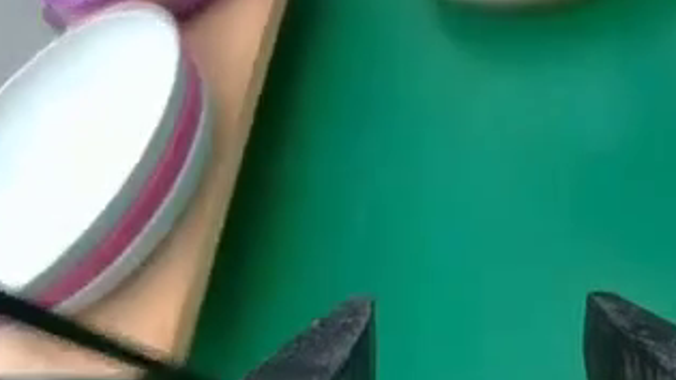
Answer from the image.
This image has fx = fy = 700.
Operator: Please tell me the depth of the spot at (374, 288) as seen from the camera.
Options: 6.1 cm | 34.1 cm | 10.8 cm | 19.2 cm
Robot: 34.1 cm
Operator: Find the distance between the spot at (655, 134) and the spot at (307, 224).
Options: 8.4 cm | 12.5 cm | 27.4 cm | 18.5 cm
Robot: 18.5 cm
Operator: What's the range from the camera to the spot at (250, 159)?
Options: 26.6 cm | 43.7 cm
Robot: 43.7 cm
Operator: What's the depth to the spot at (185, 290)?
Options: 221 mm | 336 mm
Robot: 336 mm
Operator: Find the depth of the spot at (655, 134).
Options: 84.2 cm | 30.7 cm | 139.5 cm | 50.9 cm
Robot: 30.7 cm
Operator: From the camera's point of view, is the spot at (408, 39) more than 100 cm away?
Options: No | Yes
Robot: No
